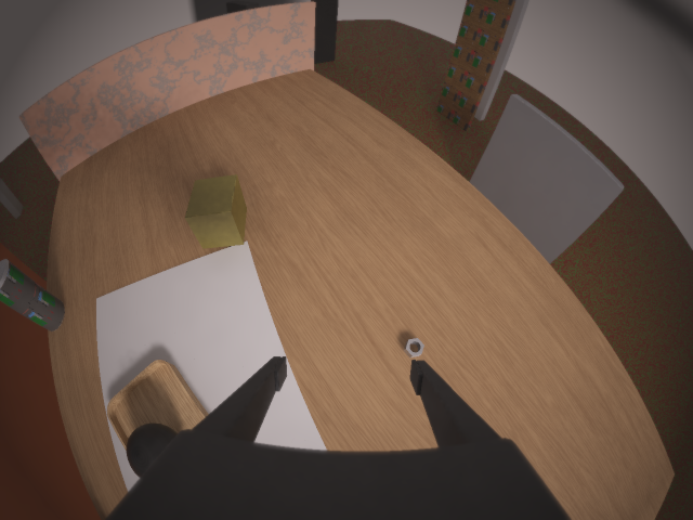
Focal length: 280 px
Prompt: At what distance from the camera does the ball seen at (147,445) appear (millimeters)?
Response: approximately 165 mm

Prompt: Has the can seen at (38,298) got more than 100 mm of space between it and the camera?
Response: yep

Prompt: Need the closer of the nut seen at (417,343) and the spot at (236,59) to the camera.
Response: the nut seen at (417,343)

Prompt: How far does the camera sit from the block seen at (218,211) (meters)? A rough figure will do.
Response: approximately 0.30 m

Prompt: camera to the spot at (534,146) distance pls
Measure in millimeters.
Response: approximately 924 mm

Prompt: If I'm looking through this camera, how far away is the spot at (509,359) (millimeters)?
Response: approximately 299 mm

